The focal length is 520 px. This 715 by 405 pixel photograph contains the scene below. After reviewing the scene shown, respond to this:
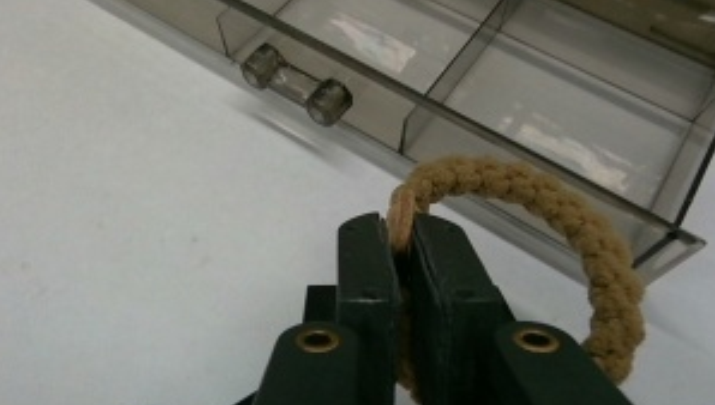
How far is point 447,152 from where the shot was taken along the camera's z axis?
0.149 m

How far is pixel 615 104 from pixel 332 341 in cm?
15.1

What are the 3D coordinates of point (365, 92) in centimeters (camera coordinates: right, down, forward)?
(0.2, -3.1, 15.0)

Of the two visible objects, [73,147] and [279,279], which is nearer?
[279,279]

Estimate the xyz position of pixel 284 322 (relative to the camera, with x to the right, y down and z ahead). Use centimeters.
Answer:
(-1.9, 3.2, 13.8)

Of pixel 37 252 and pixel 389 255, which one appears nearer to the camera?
pixel 389 255

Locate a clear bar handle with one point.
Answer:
(296, 85)

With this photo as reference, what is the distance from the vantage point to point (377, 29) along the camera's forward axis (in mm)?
193

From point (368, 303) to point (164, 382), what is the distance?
0.079 m

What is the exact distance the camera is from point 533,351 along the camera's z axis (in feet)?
0.219

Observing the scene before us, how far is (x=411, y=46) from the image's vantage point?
189 millimetres

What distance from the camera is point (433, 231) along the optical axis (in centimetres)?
9.5

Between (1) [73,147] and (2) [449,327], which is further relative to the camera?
(1) [73,147]

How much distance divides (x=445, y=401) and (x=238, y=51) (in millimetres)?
138

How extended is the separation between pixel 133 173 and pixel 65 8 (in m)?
0.084

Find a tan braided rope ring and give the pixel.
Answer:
(565, 224)

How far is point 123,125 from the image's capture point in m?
0.169

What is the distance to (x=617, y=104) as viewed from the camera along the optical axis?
178mm

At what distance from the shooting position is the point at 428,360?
0.082 metres
